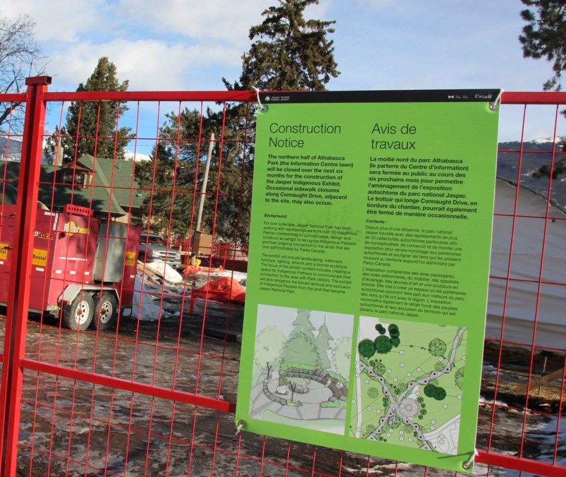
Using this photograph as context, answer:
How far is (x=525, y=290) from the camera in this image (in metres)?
13.8

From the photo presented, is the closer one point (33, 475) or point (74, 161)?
point (74, 161)

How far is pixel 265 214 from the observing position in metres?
2.70

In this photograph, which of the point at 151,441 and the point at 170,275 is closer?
the point at 151,441

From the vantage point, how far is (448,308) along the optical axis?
7.77 feet

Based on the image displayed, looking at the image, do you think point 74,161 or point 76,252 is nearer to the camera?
point 74,161

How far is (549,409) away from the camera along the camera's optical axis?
8.77 m

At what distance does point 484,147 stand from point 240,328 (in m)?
12.8

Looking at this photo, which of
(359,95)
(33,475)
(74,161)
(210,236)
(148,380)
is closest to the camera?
(359,95)

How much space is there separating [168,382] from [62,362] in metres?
1.73

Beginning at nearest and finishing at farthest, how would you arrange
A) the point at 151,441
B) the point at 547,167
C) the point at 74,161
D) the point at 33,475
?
the point at 74,161 < the point at 33,475 < the point at 151,441 < the point at 547,167

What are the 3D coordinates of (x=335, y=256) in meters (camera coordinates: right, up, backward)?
(0.24, -0.08, -2.54)

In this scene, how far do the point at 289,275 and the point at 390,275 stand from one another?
1.57ft

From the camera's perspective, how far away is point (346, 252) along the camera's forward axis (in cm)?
251

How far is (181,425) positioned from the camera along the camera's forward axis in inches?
245

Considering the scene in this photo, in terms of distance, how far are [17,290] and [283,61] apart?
29374 millimetres

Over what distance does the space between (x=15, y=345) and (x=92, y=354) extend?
704cm

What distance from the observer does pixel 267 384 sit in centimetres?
270

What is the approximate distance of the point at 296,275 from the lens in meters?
2.62

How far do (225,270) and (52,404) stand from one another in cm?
383

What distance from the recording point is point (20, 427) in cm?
553

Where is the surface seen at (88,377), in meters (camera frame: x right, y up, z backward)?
(-1.14, -0.81, -3.25)

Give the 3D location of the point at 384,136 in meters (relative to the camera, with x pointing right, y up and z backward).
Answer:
(0.45, 0.46, -2.49)
